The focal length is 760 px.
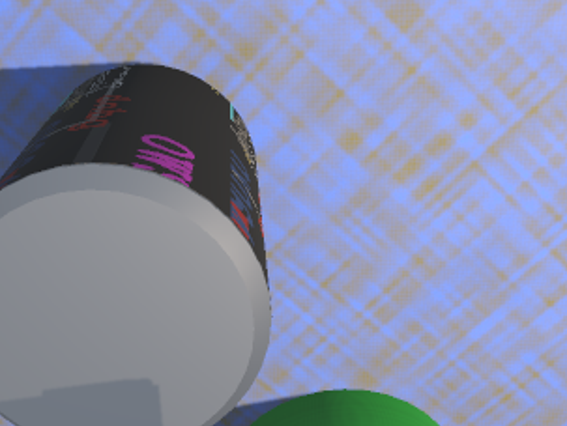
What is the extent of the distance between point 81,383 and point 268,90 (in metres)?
0.126

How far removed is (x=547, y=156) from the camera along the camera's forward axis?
0.898ft

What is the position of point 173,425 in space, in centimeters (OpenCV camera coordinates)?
(-2.6, 4.9, 17.4)

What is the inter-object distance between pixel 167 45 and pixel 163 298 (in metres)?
0.115

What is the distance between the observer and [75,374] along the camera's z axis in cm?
16.8

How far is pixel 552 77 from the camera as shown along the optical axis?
0.863 feet

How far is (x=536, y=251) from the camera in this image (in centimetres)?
28.8

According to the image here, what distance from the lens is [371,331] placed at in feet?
0.973

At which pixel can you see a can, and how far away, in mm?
(116, 269), 158 mm

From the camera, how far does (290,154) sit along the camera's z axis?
0.876ft

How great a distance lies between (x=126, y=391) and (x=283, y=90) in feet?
0.411

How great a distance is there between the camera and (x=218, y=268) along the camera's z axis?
0.160 meters

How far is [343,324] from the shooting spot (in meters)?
0.295

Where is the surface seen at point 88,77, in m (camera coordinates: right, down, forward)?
(-0.065, -0.045, 0.252)
